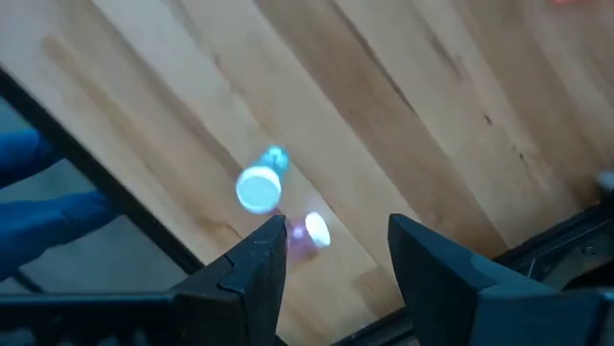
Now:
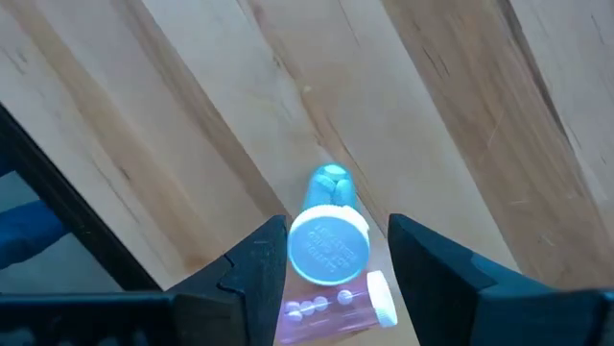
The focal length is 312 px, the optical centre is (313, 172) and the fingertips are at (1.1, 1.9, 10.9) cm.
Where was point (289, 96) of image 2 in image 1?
[241, 106]
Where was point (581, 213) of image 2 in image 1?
[440, 163]
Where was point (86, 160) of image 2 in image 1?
[124, 163]
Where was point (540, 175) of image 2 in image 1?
[409, 142]
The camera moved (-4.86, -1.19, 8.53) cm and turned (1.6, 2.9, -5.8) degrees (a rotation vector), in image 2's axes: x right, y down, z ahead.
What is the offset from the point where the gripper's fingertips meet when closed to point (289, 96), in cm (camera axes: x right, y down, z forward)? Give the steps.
In image 1: (241, 106)
Lens distortion: small
With the camera's turn undone = (241, 106) rotated by (-1.6, -2.9, 5.8) degrees = (231, 107)
Shift in x = 231 - 289 = -58 px
Pixels from centre = 231 - 313 = -82 px
Depth = (focal length * move right - pixels from centre * move ahead) / shift = (312 * (-4.86) - (-82) * 8.53) / (-58) = (-1516.32 - (-699.46)) / (-58) = -816.86 / (-58) = 14.1 cm
Right of the camera = (x - centre x) * depth / focal length = (289 - 313) * 14.1 / 312 = -1.1 cm
Down from the camera = (y - centre y) * depth / focal length = (96 - 172) * 14.1 / 312 = -3.4 cm
Offset = (right, down, depth) - fingertips = (-1.1, -3.4, 14.1) - (1.1, 1.9, 10.9) = (-2.2, -5.3, 3.2) cm
Between the fingers? no
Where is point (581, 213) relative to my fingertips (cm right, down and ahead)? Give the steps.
In image 1: (440, 163)
Lens distortion: small
With the camera's turn undone = (440, 163) rotated by (-1.6, -2.9, 5.8) degrees = (422, 184)
Shift in x = 422 - 581 = -159 px
Pixels from centre = 422 - 313 = 109 px
Depth = (focal length * move right - pixels from centre * move ahead) / shift = (312 * (-4.86) - 109 * 8.53) / (-159) = (-1516.32 - 929.77) / (-159) = -2446.09 / (-159) = 15.4 cm
Right of the camera: about 13.5 cm
Down from the camera: about 2.1 cm
Offset = (right, down, depth) - fingertips = (13.5, 2.1, 15.4) - (1.1, 1.9, 10.9) = (12.4, 0.2, 4.5) cm
Between the fingers? no
